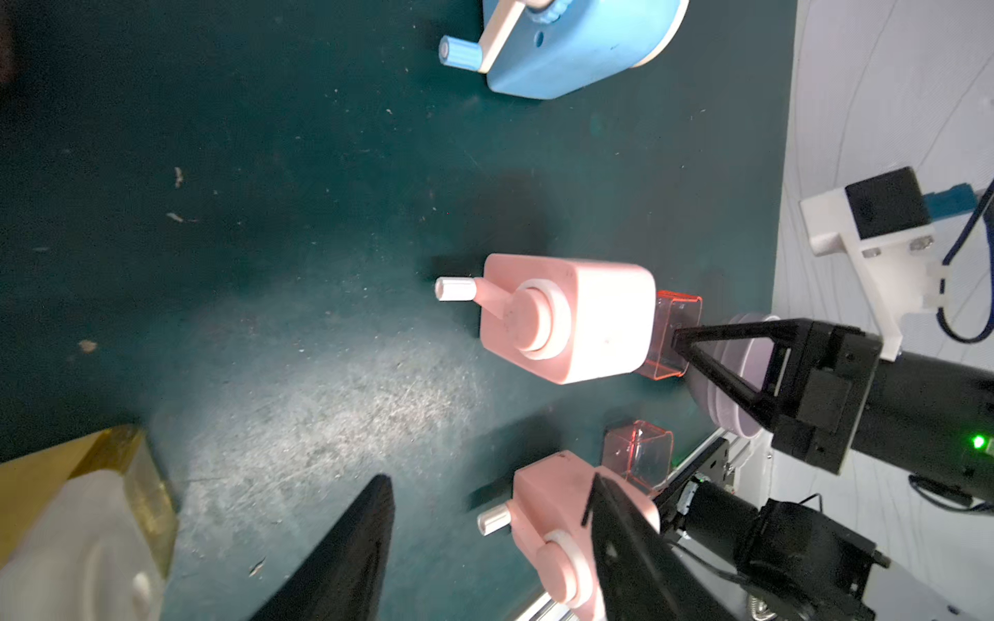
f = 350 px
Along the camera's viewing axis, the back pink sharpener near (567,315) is 15.2 cm out.
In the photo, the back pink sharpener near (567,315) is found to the right of the gripper.
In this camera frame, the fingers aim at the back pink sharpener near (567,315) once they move up.
